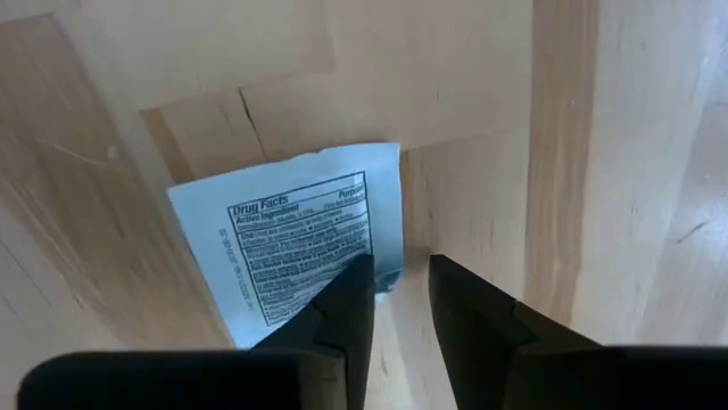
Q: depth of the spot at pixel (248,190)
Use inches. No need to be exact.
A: Looks like 4 inches.
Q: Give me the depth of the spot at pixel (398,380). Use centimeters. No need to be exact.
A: Its depth is about 14 centimeters.
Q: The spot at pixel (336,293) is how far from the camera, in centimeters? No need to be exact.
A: Depth: 8 centimeters.
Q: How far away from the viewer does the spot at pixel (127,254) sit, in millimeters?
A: Roughly 101 millimeters.
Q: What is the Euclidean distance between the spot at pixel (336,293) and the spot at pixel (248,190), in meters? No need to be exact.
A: I'd say 0.04 meters.
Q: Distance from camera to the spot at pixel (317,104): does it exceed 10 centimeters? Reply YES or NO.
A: NO
